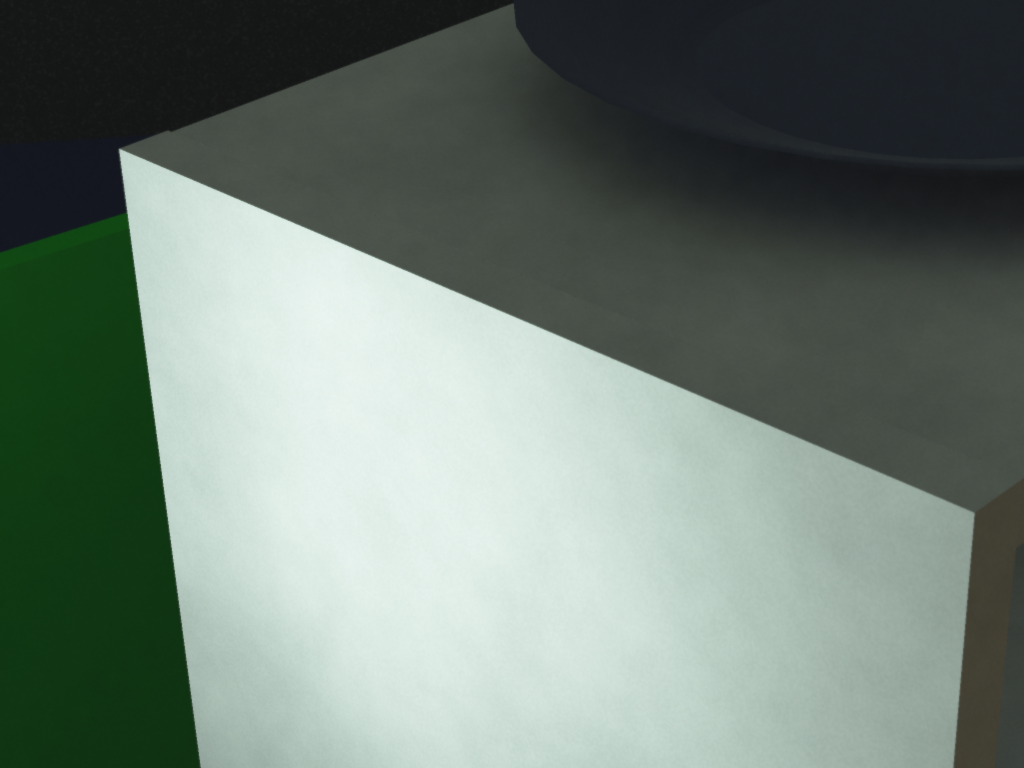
Tell me the distance between the camera and point (768, 667). Use centimeters. A rough figure will do. Digits only.
=> 47
What's the depth of point (734, 546) in this frame? Use centimeters. A rough figure will do. Digits only.
=> 46
I'd like the distance from the camera to point (903, 601). Use centimeters. A rough figure will do. Digits only.
=> 43
Going by depth from the camera, is point (293, 549) the nearer one relative to point (819, 278)? Answer yes or no.
=> No
